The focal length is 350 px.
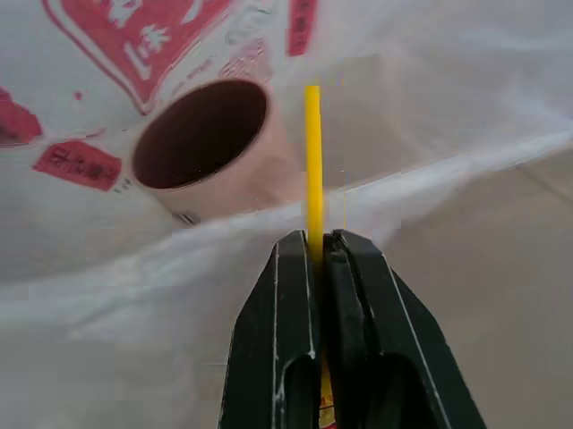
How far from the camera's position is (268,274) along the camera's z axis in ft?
0.236

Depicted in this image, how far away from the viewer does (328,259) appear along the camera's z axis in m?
0.078

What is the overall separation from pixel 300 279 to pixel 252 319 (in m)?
0.012

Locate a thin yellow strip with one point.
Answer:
(312, 161)

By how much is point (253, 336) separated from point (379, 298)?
2.3 cm

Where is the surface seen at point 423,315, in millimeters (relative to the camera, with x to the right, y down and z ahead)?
(25, 18, 62)

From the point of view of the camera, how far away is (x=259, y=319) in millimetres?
62

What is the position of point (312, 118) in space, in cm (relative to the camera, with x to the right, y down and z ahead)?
(0.8, -2.5, 9.2)

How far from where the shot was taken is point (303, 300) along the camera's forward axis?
0.064 m

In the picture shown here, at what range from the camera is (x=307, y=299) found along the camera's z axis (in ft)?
0.211

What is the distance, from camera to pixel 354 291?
0.068 meters

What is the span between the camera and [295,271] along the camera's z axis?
71mm

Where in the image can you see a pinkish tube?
(211, 148)

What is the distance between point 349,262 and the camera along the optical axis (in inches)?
2.97
